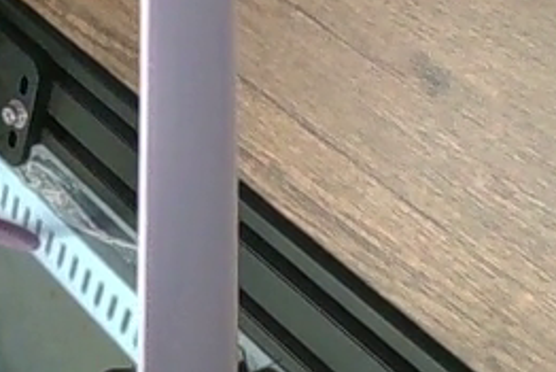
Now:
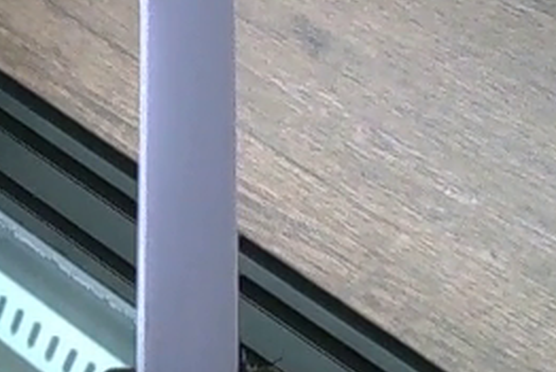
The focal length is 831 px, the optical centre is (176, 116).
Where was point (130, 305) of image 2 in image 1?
[254, 343]
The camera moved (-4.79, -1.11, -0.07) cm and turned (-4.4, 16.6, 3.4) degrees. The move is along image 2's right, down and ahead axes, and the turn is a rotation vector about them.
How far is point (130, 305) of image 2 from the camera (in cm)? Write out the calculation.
Match in image 1: (254, 343)
Lens distortion: small
With the camera's turn undone = (254, 343) rotated by (4.4, -16.6, -3.4) degrees = (23, 280)
Parallax in x = 23 - 130 = -107 px
Pixels from centre = 23 - 176 = -153 px
Depth = (focal length · move right - pixels from centre · move ahead) / parallax = (831 · (-4.79) - (-153) · (-0.07)) / (-107) = (-3980.49 - 10.71) / (-107) = -3991.2 / (-107) = 37.3 cm
